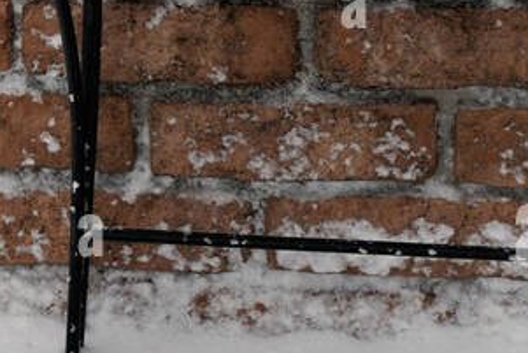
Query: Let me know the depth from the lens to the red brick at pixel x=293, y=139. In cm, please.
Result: The red brick at pixel x=293, y=139 sits about 245.7 cm away.
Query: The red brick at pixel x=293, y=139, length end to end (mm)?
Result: 205 mm.
